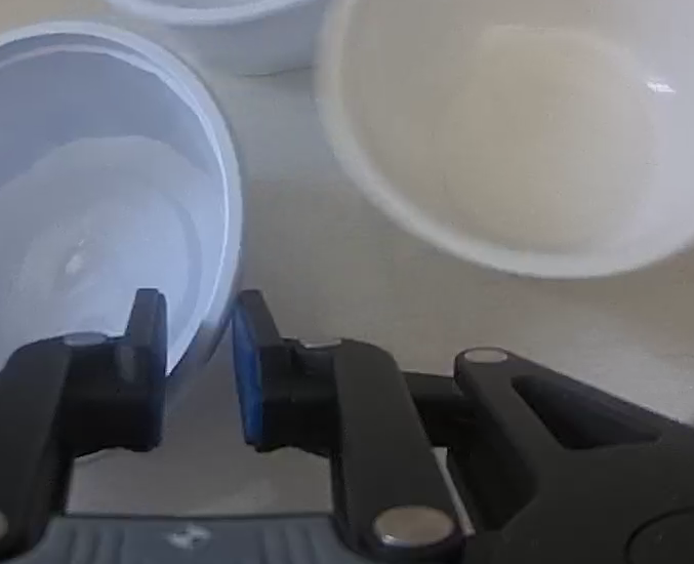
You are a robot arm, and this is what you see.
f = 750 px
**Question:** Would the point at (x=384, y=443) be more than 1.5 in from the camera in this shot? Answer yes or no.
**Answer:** yes

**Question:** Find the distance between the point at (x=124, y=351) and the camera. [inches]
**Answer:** approx. 4.0 in

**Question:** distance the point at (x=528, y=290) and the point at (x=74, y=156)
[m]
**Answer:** approx. 0.128 m

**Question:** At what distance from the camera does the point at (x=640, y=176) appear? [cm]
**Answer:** approx. 21.5 cm

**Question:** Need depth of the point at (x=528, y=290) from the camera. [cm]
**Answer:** approx. 21.0 cm

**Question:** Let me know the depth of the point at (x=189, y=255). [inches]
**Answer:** approx. 6.9 in

